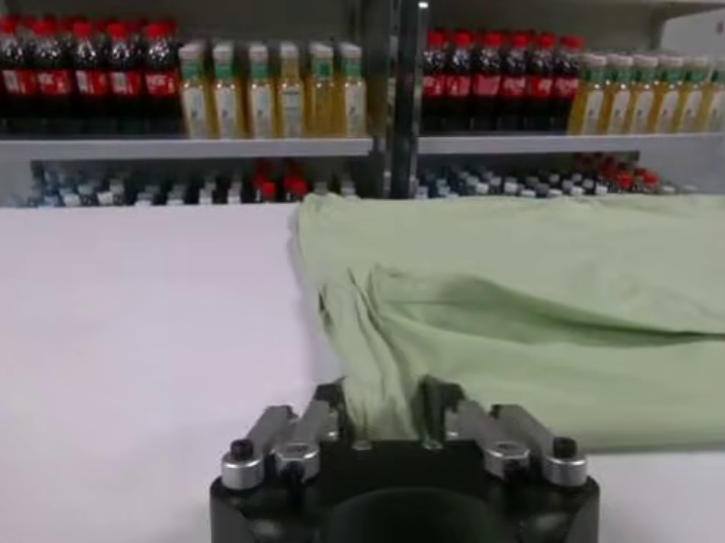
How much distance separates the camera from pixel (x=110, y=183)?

1214 mm

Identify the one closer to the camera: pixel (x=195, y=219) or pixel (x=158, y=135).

pixel (x=195, y=219)

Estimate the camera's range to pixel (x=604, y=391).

253 mm

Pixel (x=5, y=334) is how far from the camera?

280 mm

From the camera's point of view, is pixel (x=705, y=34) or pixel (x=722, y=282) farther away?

pixel (x=705, y=34)

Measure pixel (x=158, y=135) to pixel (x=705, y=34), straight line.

1545 mm

